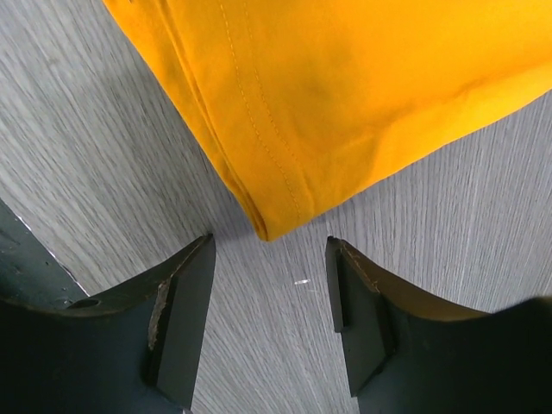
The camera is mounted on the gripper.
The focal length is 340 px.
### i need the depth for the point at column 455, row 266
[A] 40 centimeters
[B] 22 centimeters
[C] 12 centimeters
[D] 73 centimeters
B

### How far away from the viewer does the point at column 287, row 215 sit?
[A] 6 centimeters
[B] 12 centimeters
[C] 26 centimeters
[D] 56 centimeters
B

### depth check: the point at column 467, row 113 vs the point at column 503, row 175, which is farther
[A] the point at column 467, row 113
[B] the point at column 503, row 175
B

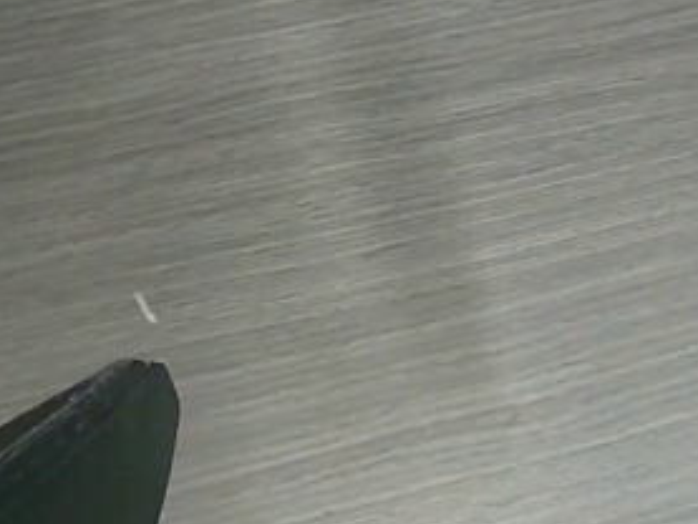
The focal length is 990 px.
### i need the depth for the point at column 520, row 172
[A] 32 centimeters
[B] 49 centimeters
A

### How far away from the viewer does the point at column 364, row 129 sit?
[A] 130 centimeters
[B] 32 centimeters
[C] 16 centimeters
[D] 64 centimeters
B

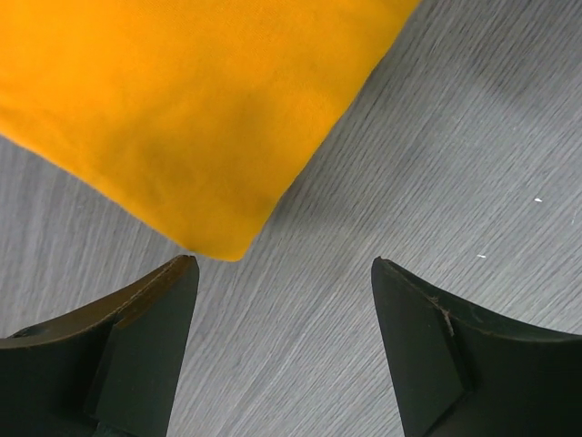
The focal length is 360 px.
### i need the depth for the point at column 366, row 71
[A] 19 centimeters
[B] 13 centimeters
B

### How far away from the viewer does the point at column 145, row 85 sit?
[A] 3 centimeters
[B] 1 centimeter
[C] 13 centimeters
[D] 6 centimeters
C

